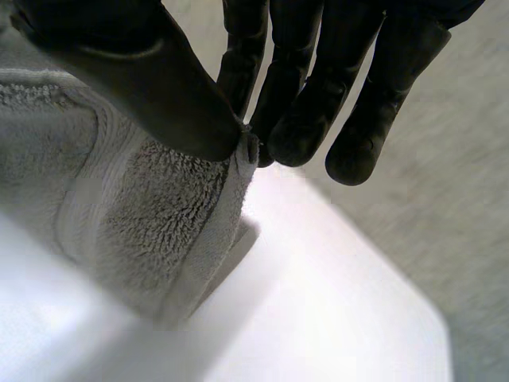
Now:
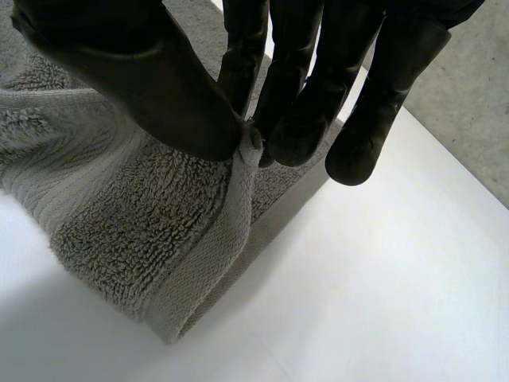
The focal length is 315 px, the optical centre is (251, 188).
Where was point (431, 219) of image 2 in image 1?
[325, 302]
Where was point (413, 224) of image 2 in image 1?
[305, 311]
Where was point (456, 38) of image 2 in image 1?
hidden
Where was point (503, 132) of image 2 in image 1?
[394, 214]
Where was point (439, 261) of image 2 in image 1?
[326, 344]
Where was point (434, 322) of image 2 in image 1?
out of view
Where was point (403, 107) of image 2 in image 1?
[316, 191]
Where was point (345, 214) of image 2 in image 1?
[239, 311]
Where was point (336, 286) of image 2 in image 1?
out of view
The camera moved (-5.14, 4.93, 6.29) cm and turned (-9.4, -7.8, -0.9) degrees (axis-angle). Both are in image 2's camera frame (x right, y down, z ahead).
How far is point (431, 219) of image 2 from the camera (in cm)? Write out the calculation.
Match in image 1: (325, 302)
Lens distortion: small
Without the rotation = (325, 302) rotated by (9.4, 7.8, 0.9) degrees = (366, 251)
Parallax in x = 366 - 431 = -65 px
Pixels from centre = 366 - 251 = 115 px
Depth = (focal length * move right - pixels from centre * move ahead) / parallax = (315 * (-5.14) - 115 * 6.29) / (-65) = (-1619.1 - 723.35) / (-65) = -2342.45 / (-65) = 36.0 cm
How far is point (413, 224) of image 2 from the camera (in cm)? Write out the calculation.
Match in image 1: (305, 311)
Lens distortion: small
Without the rotation = (305, 311) rotated by (9.4, 7.8, 0.9) degrees = (345, 259)
Parallax in x = 345 - 413 = -68 px
Pixels from centre = 345 - 251 = 94 px
Depth = (focal length * move right - pixels from centre * move ahead) / parallax = (315 * (-5.14) - 94 * 6.29) / (-68) = (-1619.1 - 591.26) / (-68) = -2210.36 / (-68) = 32.5 cm
